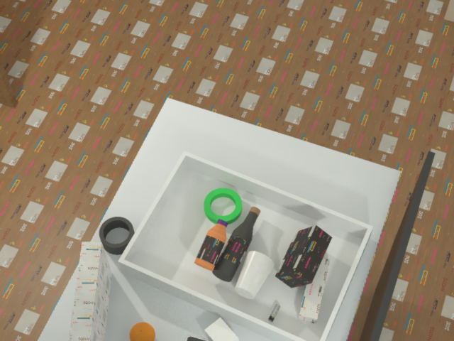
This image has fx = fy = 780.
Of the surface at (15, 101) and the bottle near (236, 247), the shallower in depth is the bottle near (236, 247).
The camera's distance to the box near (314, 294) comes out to 2.13 metres.
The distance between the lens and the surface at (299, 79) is 3.70 metres.
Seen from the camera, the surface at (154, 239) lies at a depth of 2.26 metres.
